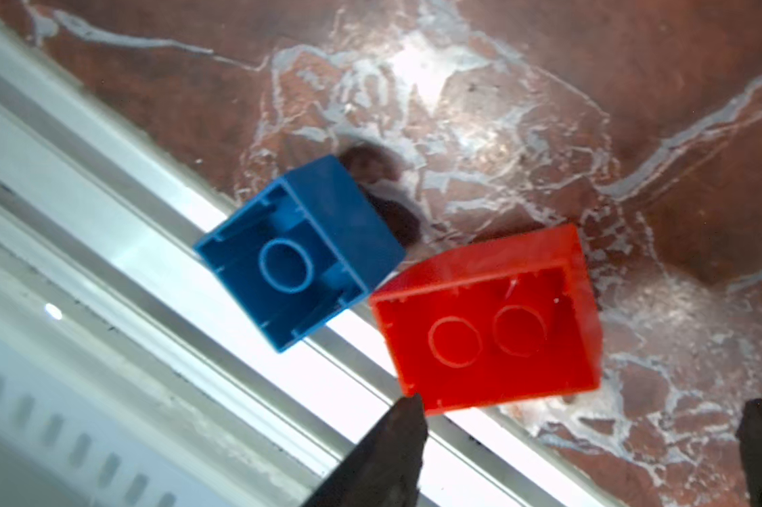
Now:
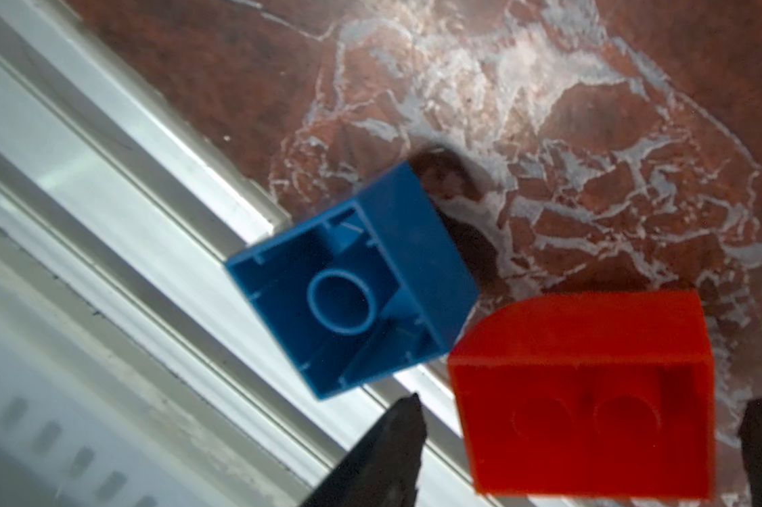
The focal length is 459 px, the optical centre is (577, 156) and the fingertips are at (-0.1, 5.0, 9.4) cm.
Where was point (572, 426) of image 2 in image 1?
[477, 342]
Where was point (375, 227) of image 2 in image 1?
[301, 199]
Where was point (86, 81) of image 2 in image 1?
[90, 133]
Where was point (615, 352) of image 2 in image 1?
[492, 269]
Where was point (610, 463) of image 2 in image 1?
[511, 370]
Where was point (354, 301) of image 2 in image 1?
[295, 264]
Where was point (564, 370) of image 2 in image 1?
[459, 291]
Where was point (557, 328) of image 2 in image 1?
[454, 262]
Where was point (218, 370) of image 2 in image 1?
[215, 367]
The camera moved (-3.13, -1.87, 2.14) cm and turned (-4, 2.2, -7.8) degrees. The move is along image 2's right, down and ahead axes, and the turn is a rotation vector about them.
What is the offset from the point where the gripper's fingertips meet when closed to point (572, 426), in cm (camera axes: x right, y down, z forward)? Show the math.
In image 1: (477, 342)
Lens distortion: small
Corrected for the turn = (477, 342) rotated by (4, -2.2, 7.8) degrees = (439, 291)
Disparity in y = 291 - 426 = -135 px
Pixels from centre = 291 - 156 = 135 px
Depth = (focal length * move down - pixels from centre * move ahead) / disparity = (459 * (-1.87) - 135 * 2.14) / (-135) = (-858.33 - 288.9) / (-135) = -1147.23 / (-135) = 8.5 cm
Right of the camera ≈ -0.1 cm
Down from the camera ≈ 4.7 cm
From the fingertips = (right, down, depth) - fingertips = (-0.1, 4.7, 8.5) - (-0.1, 5.0, 9.4) = (0.0, -0.3, -0.9) cm
Between the fingers? yes
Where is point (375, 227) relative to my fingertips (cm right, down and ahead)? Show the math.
In image 1: (301, 199)
Lens distortion: small
Corrected for the turn = (301, 199) rotated by (4, -2.2, 7.8) degrees = (276, 128)
Disparity in x = 276 - 375 = -99 px
Pixels from centre = 276 - 577 = -301 px
Depth = (focal length * move right - pixels from centre * move ahead) / disparity = (459 * (-3.13) - (-301) * 2.14) / (-99) = (-1436.67 - (-644.14)) / (-99) = -792.53 / (-99) = 8.0 cm
Right of the camera = (x - centre x) * depth / focal length = (375 - 577) * 8.0 / 459 = -3.5 cm
Down from the camera = (y - centre y) * depth / focal length = (227 - 156) * 8.0 / 459 = 1.2 cm
From the fingertips = (right, down, depth) - fingertips = (-3.5, 1.2, 8.0) - (-0.1, 5.0, 9.4) = (-3.4, -3.8, -1.4) cm
Between the fingers? no
